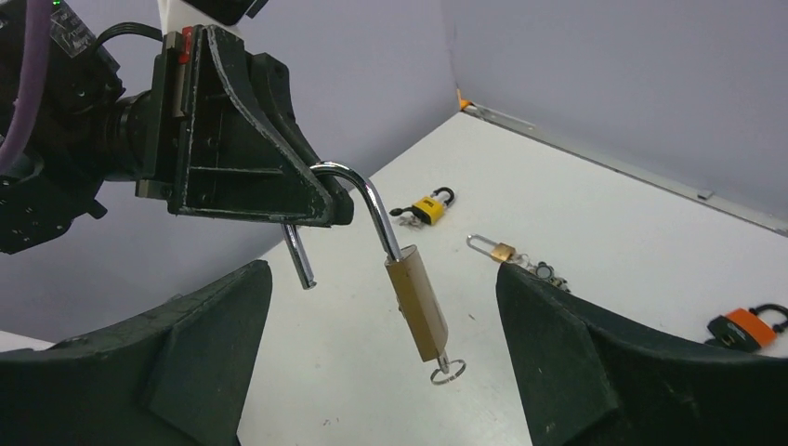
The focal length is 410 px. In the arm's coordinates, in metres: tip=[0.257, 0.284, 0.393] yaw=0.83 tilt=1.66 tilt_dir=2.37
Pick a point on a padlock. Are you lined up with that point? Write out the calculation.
Padlock: pixel (419, 307)
Going straight down, the gripper lands at: (431, 365)
Offset right in the picture: about 0.000 m
Offset up in the picture: about 0.021 m
Picture right, in the arm's axes = (cos(yaw), sin(yaw)) = (cos(0.83), sin(0.83)) = (0.675, 0.738)
Picture up, in the arm's axes = (-sin(yaw), cos(yaw)) = (-0.738, 0.675)
Move = offset right * picture right + offset up * picture up = 0.000 * (0.675, 0.738) + 0.021 * (-0.738, 0.675) = (-0.015, 0.014) m
New position = tip + move = (0.257, 0.284) + (-0.015, 0.014) = (0.242, 0.298) m
Distance to move = sqrt((-0.015)^2 + 0.014^2) = 0.021 m
Lined up (within 0.02 m)? 0.021 >= 0.02, so no
